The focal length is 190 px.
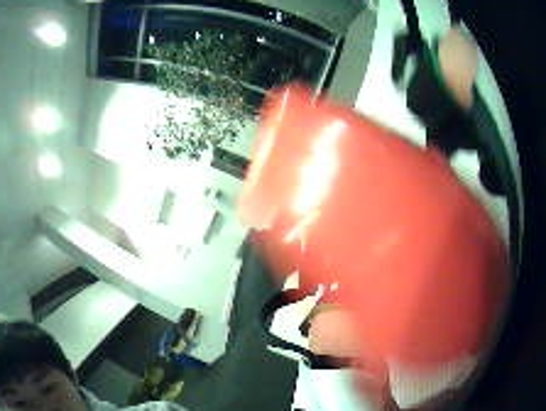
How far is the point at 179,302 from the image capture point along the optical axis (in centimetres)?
243.5

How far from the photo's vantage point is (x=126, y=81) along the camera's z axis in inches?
87.80

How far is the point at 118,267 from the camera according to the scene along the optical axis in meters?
2.252

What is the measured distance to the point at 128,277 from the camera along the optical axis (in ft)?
7.316

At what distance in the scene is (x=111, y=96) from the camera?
2.268 m

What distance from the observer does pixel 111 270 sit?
2.174 m
